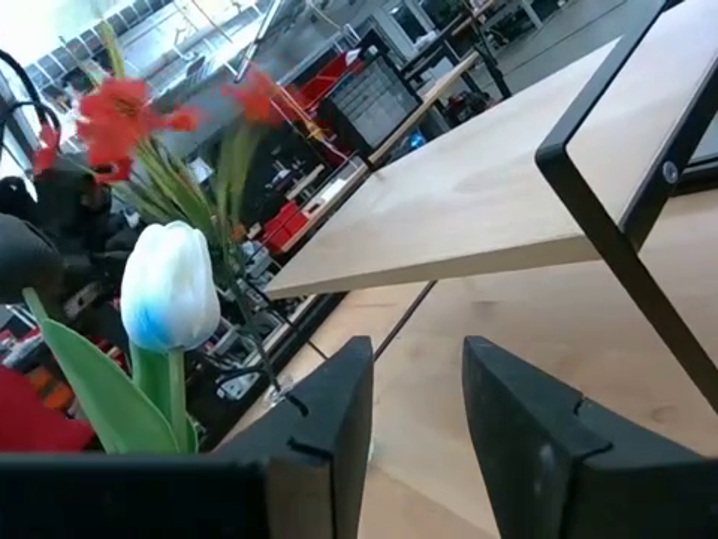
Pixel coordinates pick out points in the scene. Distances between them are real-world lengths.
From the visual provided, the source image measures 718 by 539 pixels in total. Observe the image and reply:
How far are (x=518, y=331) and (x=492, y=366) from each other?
1.102 ft

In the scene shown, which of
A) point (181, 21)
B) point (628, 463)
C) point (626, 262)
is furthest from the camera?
point (181, 21)

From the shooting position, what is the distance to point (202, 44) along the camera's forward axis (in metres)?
4.132

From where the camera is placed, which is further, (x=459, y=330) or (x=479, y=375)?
(x=459, y=330)

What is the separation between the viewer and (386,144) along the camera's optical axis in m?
2.683

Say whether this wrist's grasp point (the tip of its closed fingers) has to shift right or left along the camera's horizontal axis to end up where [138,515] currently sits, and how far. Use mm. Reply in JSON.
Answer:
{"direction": "left", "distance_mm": 29}

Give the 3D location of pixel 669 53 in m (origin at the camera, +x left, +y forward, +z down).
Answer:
(-0.142, 0.218, -0.099)

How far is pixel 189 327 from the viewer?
168 millimetres

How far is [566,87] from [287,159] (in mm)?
4748

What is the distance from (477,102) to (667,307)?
3.490 m

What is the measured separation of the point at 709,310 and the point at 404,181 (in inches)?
9.31

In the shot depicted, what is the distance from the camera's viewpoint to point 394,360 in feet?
1.709

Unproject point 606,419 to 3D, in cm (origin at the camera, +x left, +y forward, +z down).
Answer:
(-3.5, 6.7, 2.1)

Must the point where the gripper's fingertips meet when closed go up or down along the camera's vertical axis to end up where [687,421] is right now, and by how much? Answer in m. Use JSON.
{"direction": "down", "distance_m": 0.059}

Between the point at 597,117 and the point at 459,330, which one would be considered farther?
the point at 459,330

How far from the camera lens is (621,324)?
327 millimetres

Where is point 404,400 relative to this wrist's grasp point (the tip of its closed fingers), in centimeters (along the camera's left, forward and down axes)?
(-3.0, 33.6, 10.1)

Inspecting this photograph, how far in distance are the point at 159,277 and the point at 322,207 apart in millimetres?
2411

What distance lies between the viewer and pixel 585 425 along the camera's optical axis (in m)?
0.065

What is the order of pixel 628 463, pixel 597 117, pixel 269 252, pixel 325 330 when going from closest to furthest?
pixel 628 463
pixel 597 117
pixel 325 330
pixel 269 252

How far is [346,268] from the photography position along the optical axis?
337 millimetres

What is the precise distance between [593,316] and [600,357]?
0.143 feet

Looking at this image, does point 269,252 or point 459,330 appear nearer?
point 459,330

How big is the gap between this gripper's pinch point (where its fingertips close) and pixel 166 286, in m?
0.096

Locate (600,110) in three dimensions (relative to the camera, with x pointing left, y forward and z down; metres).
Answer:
(-0.114, 0.225, -0.075)

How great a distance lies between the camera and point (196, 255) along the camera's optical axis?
17.4 centimetres

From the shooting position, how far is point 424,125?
3186 mm
